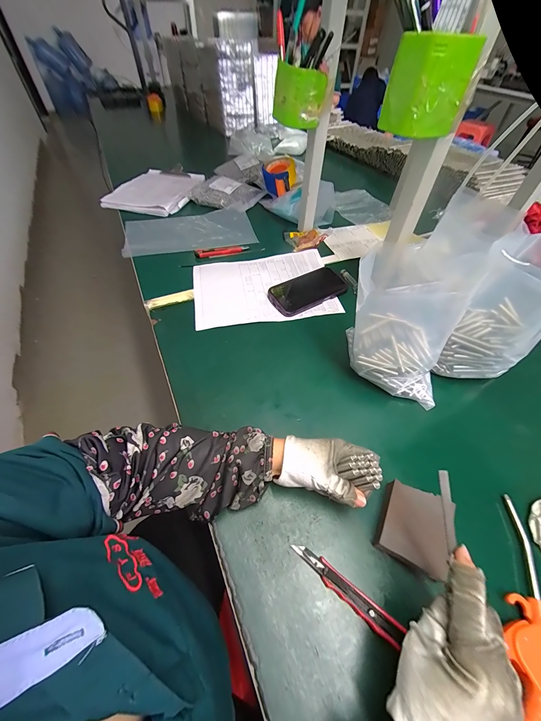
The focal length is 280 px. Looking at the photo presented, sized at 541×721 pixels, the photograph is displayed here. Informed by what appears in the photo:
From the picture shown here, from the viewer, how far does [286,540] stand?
1.034 feet

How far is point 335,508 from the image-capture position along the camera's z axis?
1.107 ft

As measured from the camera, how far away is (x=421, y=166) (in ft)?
1.355

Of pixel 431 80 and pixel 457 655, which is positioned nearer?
pixel 457 655

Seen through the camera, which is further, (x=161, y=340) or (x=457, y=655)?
(x=161, y=340)

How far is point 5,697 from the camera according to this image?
12.2 centimetres

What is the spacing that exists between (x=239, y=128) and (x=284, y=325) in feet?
5.157

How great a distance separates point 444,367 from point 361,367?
0.480 feet

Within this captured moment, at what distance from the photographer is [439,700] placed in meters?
0.189

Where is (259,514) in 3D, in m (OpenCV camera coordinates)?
(-0.013, 0.185, 0.331)

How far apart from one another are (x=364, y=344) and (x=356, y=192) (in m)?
0.802

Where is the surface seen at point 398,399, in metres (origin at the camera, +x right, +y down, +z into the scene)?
(0.204, 0.062, 0.442)

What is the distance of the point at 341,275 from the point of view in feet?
2.081

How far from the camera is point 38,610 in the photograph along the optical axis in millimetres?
136

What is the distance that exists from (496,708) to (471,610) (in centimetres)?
4.8

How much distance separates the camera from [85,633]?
0.148 meters

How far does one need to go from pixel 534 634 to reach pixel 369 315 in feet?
1.274

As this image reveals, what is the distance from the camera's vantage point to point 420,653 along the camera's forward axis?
0.209 metres

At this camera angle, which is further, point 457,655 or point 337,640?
point 337,640

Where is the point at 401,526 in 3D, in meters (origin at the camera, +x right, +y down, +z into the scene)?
(0.143, 0.181, 0.303)

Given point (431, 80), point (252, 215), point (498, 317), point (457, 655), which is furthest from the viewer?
point (252, 215)

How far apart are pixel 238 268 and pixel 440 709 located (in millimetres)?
667

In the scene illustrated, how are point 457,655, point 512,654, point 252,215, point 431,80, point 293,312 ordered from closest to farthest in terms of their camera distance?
point 457,655, point 512,654, point 431,80, point 293,312, point 252,215
